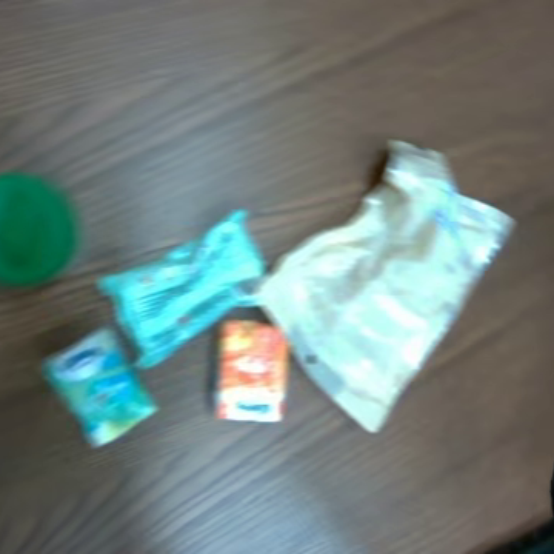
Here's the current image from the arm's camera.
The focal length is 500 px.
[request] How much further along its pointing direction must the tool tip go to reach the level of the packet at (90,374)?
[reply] About 213 millimetres.
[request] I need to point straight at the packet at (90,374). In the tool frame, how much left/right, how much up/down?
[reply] Left 105 millimetres, then down 142 millimetres.
